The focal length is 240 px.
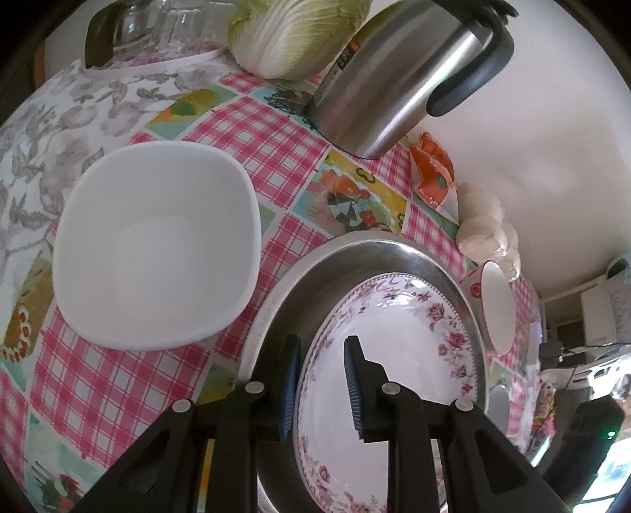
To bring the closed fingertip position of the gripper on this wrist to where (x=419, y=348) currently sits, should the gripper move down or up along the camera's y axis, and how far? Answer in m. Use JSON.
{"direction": "down", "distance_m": 0.022}

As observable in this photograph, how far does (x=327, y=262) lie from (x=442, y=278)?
110 millimetres

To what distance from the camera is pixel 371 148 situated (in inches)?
9.94

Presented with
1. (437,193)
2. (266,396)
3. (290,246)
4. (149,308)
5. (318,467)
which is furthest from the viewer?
(437,193)

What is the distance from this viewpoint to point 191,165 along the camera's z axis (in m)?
0.110

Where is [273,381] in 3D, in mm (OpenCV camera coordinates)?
(-17, 39, 84)

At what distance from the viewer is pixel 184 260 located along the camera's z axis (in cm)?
14.3

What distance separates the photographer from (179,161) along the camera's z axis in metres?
0.107

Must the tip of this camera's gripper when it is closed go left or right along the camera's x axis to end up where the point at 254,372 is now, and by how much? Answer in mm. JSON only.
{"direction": "left", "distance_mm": 27}

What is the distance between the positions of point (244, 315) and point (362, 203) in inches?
6.33

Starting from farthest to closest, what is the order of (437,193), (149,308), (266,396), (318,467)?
(437,193) → (149,308) → (318,467) → (266,396)

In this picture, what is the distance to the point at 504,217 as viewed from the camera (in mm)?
313

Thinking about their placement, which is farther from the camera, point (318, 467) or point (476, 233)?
point (476, 233)

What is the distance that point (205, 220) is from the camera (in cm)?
14.5

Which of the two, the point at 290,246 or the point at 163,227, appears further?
the point at 290,246

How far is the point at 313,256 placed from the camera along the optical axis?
0.127 m

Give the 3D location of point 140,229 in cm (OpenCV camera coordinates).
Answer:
(-12.2, -3.3, 13.1)

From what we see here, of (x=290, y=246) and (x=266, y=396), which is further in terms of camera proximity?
(x=290, y=246)

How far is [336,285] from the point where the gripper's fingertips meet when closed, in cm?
3.2

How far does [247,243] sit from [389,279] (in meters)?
0.090

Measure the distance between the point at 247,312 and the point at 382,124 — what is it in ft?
0.760

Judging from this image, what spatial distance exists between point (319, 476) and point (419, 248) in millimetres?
168

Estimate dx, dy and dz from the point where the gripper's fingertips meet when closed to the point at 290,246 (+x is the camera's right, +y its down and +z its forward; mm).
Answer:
(-22, -59, 55)

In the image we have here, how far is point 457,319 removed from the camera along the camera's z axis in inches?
7.08

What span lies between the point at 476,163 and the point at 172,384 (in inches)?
21.78

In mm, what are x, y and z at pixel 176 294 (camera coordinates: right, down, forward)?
(-91, 10, 135)

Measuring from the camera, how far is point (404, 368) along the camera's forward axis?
0.551 ft
